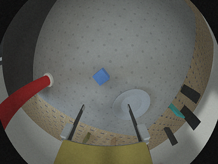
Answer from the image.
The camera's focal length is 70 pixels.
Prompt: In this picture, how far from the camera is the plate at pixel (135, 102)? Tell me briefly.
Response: The depth is 36.6 cm.

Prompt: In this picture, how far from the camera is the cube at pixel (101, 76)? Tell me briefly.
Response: The depth is 27.7 cm.

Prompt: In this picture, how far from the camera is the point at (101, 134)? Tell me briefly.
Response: The depth is 158.4 cm.

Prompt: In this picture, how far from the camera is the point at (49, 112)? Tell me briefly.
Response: The depth is 144.5 cm.

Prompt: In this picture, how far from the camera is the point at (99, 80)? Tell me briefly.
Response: The depth is 28.2 cm.

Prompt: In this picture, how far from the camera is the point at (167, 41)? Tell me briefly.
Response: The depth is 24.7 cm.

